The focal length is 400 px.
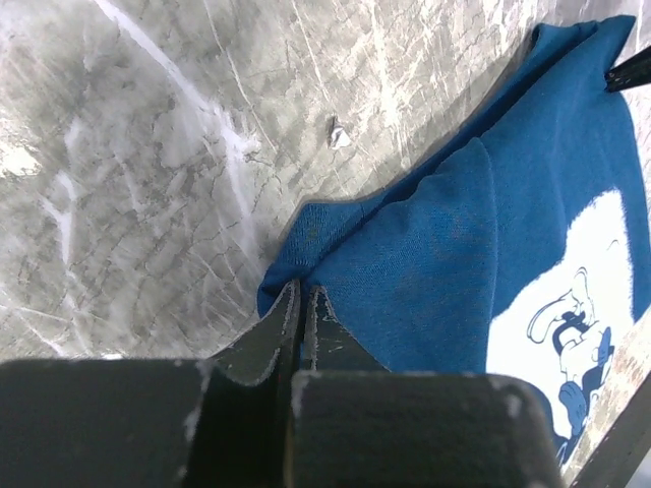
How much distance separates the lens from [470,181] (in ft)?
0.544

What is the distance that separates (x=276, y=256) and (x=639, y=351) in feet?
1.262

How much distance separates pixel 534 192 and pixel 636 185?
0.093 meters

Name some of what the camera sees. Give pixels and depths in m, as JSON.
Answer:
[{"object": "small white scrap", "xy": [337, 133], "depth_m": 0.152}, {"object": "blue cloth", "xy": [447, 255], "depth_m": 0.165}]

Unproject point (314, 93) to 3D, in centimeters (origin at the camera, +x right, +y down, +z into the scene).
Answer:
(-0.3, -5.5, 14.3)

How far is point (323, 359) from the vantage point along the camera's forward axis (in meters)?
0.080

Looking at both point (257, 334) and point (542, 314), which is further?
point (542, 314)

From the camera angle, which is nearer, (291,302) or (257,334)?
(257,334)

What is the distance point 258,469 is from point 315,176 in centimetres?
11.0

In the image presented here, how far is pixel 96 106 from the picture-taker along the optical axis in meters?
0.112

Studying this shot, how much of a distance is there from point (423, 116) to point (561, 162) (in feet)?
0.270

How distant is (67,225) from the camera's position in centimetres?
11.6

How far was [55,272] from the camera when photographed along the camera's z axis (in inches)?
4.65

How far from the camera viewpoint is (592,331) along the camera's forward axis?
0.240 meters

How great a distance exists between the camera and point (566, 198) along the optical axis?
0.203m

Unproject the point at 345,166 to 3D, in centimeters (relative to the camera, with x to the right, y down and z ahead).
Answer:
(0.8, -3.2, 15.7)

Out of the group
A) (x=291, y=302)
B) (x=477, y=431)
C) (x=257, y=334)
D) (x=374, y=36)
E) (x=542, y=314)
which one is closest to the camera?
(x=477, y=431)

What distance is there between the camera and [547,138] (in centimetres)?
18.3
